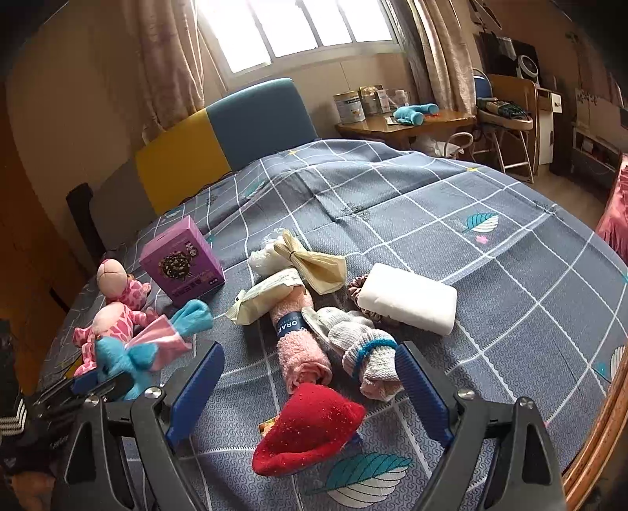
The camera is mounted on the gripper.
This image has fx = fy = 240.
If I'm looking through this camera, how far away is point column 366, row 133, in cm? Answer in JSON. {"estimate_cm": 81.0}
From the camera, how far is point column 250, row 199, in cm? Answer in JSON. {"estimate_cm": 57.6}
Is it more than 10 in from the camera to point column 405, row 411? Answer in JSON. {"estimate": false}
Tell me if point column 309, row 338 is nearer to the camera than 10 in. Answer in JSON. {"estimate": true}
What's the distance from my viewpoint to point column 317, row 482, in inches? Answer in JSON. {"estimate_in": 5.6}
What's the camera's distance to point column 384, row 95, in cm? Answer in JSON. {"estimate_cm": 98.1}
